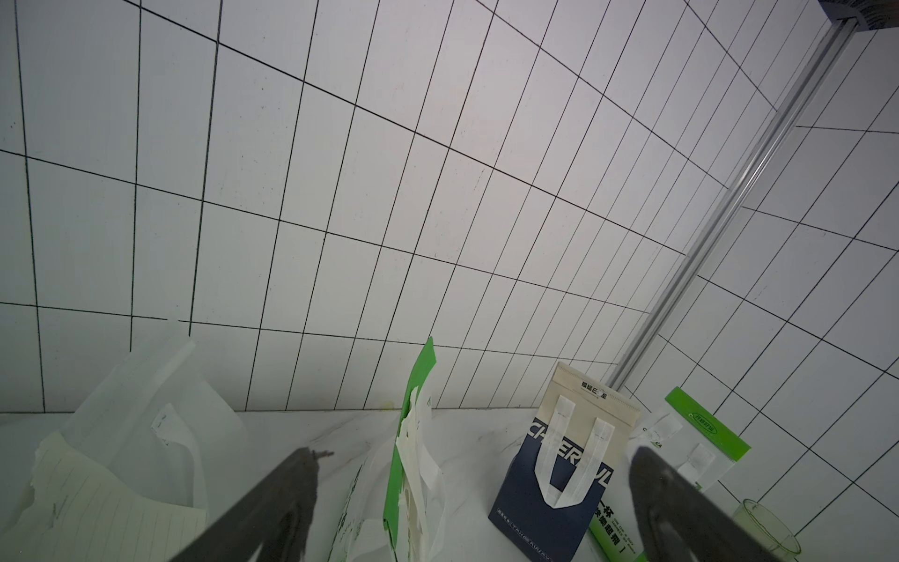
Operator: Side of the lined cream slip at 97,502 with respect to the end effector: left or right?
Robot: left
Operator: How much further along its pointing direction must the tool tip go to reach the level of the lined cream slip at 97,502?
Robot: 4.7 centimeters
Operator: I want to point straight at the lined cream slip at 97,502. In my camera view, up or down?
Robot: down
